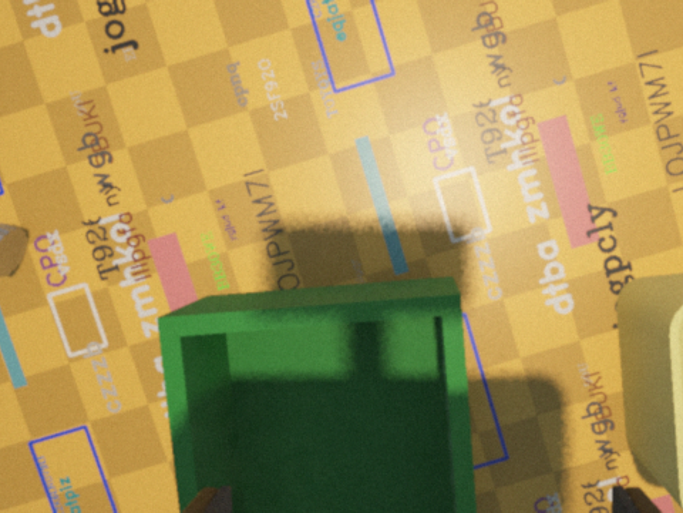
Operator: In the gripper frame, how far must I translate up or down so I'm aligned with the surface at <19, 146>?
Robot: Up by 8.8 centimeters
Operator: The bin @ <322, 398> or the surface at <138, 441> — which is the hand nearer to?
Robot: The bin @ <322, 398>
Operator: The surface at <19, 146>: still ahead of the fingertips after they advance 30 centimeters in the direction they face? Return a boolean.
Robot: False
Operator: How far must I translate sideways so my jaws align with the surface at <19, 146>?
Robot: Left by 18.9 centimeters
